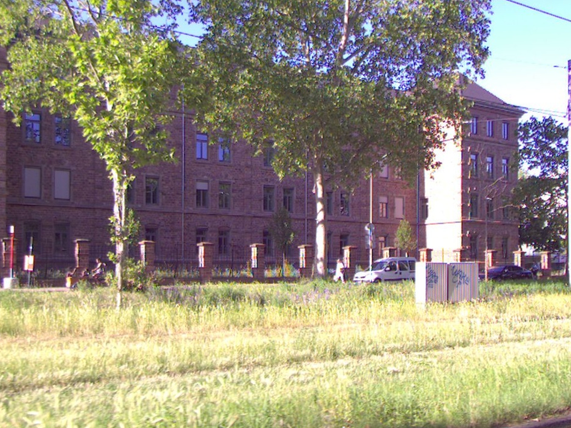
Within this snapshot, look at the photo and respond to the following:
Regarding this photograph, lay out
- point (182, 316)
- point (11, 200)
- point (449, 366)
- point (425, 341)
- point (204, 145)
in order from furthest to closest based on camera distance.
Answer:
1. point (204, 145)
2. point (11, 200)
3. point (182, 316)
4. point (425, 341)
5. point (449, 366)

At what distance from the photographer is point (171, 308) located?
1256 centimetres

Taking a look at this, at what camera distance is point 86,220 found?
4368 centimetres

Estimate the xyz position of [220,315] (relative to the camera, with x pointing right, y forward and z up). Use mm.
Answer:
(-1385, 12542, -2083)

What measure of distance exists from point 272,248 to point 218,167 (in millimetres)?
8347

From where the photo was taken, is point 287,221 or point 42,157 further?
point 287,221

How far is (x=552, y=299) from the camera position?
17775 millimetres

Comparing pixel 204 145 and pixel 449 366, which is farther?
pixel 204 145

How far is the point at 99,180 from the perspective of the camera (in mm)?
44322

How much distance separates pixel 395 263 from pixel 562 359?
2708 centimetres

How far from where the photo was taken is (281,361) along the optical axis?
24.6ft

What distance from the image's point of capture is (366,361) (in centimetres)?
766

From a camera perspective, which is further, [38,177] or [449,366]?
[38,177]

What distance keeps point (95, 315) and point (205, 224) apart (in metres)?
36.9

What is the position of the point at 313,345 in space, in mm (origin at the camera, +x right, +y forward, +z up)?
(414, 8917, -1910)

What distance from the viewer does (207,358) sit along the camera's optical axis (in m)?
7.74

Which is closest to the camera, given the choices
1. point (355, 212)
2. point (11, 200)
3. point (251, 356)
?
point (251, 356)

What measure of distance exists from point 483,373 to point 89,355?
4707 mm

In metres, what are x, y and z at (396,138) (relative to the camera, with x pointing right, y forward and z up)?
(5.28, 28.96, 3.43)

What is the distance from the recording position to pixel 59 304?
12.4 metres

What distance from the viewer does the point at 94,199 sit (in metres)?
44.0

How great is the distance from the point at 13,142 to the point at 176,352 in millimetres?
38420

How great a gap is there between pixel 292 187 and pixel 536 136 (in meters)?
21.5
